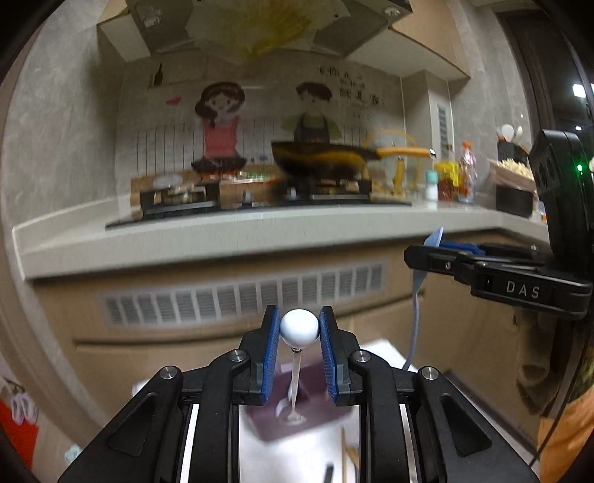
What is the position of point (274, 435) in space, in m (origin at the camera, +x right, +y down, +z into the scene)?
(-0.036, 0.283, 0.267)

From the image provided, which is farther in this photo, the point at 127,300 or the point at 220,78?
the point at 220,78

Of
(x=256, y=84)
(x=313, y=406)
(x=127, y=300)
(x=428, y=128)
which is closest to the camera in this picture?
(x=313, y=406)

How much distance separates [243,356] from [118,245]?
1.026 ft

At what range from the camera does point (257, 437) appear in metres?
0.282

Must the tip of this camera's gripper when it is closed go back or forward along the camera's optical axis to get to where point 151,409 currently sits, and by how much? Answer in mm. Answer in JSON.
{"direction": "back", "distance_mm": 85}

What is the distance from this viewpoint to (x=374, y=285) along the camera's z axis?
1.519 feet

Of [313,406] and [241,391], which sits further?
[313,406]

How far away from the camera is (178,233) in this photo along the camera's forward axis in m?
0.290

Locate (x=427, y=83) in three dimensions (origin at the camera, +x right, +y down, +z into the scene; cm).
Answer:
(63.8, -82.5, 75.5)

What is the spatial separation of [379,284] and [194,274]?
36.6 centimetres

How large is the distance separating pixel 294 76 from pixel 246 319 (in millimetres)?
941

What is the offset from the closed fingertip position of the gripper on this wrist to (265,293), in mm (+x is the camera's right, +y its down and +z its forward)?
(-56, 38, 257)

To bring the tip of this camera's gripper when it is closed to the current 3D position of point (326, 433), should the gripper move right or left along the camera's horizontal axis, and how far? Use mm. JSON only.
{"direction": "right", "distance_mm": 48}

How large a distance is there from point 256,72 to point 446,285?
1037mm

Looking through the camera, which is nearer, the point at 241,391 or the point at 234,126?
the point at 241,391

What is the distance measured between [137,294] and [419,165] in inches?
46.24

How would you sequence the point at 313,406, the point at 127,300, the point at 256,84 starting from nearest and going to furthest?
1. the point at 313,406
2. the point at 127,300
3. the point at 256,84

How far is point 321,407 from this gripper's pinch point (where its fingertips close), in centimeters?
24.5

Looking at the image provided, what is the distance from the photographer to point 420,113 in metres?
0.864

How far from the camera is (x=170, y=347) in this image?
36.5 cm

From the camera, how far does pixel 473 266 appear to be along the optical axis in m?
0.105

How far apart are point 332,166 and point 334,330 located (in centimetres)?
53.4

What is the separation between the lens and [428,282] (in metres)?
0.527

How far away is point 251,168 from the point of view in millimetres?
838

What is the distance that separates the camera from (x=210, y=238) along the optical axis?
0.308m

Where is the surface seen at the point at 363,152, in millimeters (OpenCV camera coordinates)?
(177, -265, 555)
